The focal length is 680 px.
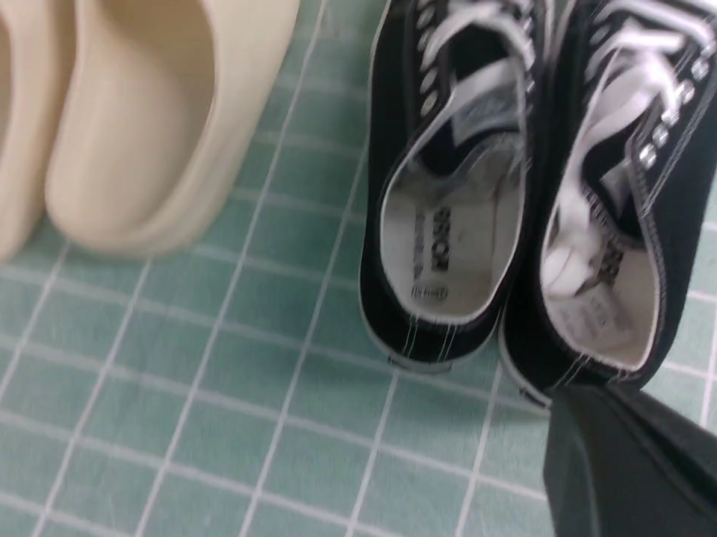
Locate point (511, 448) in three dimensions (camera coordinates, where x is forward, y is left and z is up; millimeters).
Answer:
(337, -75, -89)

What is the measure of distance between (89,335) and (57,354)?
20mm

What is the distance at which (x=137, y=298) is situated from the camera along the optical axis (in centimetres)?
36.4

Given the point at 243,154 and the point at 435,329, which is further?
the point at 243,154

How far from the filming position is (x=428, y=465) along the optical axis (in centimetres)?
33.6

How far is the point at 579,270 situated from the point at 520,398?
8.1cm

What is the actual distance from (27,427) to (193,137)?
0.179m

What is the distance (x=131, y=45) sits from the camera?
383 mm

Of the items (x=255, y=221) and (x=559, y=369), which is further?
(x=255, y=221)

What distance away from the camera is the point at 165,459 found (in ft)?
1.115

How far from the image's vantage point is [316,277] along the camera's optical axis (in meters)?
0.365

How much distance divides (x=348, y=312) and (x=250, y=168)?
0.102 m

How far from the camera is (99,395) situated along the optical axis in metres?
0.349

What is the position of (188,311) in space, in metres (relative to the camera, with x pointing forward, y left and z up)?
(0.361, 0.092, -0.023)

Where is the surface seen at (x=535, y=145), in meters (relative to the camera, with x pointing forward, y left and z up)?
(0.308, -0.079, 0.055)

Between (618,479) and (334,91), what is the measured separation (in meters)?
0.344

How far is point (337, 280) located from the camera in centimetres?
36.5

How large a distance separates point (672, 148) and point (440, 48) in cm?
10.7

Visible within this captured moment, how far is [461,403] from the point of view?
0.344 m

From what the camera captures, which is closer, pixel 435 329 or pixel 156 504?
pixel 435 329

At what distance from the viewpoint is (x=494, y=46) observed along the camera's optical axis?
30.3 centimetres
